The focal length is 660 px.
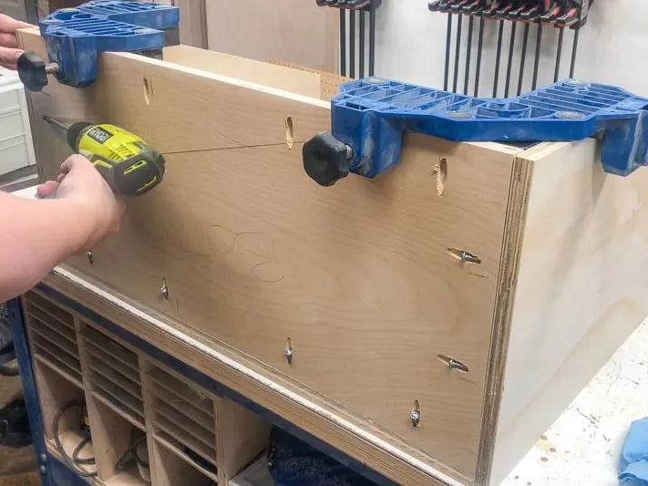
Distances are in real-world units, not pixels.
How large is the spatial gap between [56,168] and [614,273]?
0.80m

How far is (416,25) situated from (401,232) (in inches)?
45.0

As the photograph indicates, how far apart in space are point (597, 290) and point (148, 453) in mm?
847

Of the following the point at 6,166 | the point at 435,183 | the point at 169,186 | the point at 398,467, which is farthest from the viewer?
the point at 6,166

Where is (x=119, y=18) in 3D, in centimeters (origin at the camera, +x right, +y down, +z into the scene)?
(-29, -32, 94)

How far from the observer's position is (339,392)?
0.75 metres

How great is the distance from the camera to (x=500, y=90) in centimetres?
157

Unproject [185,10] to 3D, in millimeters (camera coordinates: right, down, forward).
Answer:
(-438, -735, 2083)

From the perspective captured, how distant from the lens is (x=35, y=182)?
164 cm

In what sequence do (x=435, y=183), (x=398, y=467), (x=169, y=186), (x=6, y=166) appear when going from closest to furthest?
(x=435, y=183) → (x=398, y=467) → (x=169, y=186) → (x=6, y=166)

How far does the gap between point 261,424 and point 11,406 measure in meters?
0.78

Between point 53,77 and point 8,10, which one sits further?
point 8,10

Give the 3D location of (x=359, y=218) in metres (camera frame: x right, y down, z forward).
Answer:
(0.03, -0.02, 0.65)

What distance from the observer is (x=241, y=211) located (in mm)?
755

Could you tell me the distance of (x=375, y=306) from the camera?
26.4 inches

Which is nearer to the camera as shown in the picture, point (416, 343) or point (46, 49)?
point (416, 343)

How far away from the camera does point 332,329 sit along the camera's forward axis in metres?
0.72

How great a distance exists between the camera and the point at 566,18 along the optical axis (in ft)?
4.25

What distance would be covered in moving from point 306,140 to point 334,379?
275 mm

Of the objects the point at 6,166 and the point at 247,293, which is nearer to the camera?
the point at 247,293

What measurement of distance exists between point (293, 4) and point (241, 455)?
1.33m

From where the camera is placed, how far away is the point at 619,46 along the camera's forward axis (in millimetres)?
1345

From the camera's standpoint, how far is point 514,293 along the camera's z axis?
562mm
